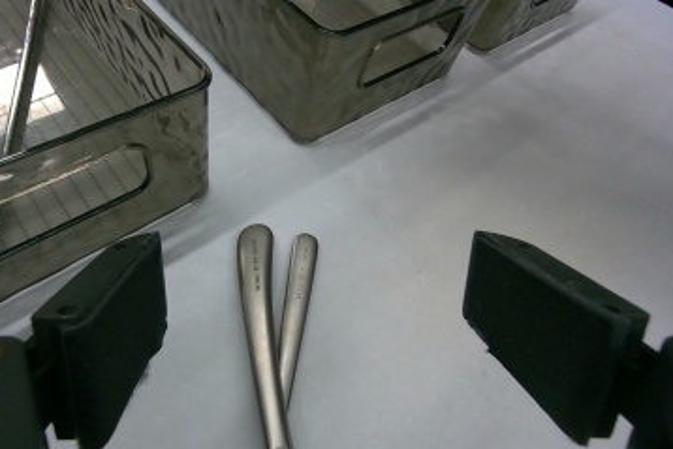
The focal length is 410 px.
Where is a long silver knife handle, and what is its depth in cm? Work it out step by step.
Position in the image: (305, 248)
Endpoints: (283, 391), (307, 235)
Apparent size = √((307 - 283)² + (391 - 235)²) = 158 px
True size ≈ 7.8 cm
Distance = focal length · true size / apparent size = 410 · 7.8 / 158 = 20.2 cm
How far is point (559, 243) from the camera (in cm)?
23.5
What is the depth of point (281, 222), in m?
0.22
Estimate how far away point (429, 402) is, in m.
0.18
